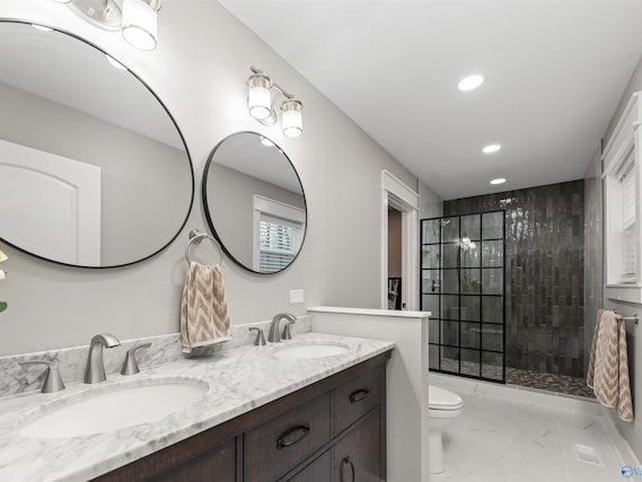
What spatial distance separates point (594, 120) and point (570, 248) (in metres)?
2.15

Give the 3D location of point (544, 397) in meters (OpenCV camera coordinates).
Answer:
(2.16, 1.52, 3.41)

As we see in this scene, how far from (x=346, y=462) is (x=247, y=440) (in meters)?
0.62

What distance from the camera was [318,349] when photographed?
1.75 meters

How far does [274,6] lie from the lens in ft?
5.28

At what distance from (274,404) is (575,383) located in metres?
4.42

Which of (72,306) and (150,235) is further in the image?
(150,235)

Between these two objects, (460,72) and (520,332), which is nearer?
(460,72)

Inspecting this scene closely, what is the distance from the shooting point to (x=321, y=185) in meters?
2.26

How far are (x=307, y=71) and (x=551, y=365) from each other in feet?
14.8

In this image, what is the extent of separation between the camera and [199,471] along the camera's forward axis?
2.48 feet

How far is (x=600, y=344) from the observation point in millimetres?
2523

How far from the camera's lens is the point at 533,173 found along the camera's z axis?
4101 mm

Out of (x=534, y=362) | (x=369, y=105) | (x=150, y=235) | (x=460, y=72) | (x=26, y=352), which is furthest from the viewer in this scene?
(x=534, y=362)

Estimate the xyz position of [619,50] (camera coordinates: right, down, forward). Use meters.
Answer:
(1.63, -1.04, 1.95)

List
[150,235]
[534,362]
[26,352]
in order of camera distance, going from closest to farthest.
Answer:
[26,352] → [150,235] → [534,362]

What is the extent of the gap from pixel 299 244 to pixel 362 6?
4.03 feet

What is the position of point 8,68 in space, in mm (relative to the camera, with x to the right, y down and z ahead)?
(-864, -477, 903)

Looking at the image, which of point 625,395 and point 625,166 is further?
point 625,166

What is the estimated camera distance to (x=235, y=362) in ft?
4.12

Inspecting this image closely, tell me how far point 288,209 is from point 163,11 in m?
1.04

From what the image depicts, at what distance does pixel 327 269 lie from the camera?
2.28 m

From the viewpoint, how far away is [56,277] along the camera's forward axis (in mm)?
963
